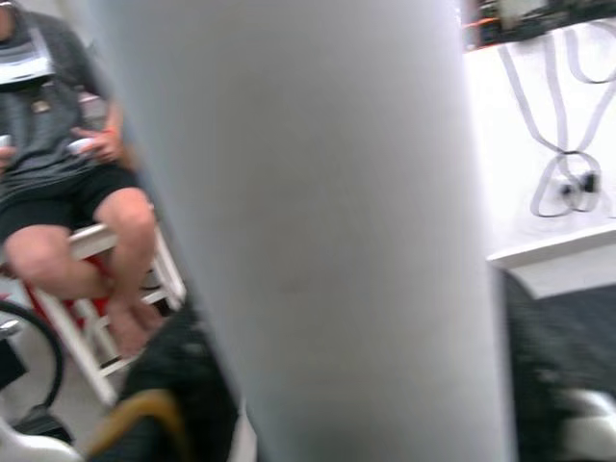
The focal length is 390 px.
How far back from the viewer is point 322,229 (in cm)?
4.7

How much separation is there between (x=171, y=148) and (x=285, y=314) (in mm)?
26

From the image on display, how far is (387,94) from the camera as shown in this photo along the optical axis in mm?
44

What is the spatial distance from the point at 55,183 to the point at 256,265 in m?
1.101

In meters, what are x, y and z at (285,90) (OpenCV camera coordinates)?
(-0.003, -0.015, 0.042)

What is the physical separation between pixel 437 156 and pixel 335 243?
1.6 centimetres

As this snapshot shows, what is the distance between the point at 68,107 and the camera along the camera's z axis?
0.971m

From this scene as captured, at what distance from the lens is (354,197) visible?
4.6 centimetres

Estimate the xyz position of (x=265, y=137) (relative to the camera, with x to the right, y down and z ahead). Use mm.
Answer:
(-5, -10, 44)

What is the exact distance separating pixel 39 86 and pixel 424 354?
118.1 centimetres

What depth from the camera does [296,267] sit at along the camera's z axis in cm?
4.9

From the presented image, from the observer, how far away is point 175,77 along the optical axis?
0.044 meters

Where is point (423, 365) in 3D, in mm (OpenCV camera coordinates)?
(16, 19, 53)

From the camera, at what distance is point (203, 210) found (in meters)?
0.050

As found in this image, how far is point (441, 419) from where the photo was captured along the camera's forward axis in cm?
5.6

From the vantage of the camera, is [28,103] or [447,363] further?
[28,103]

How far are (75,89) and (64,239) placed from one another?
383 millimetres

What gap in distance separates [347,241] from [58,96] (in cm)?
115.8

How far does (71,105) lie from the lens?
38.33 inches

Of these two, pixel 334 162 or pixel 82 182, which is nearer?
pixel 334 162

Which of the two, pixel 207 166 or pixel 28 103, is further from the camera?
pixel 28 103
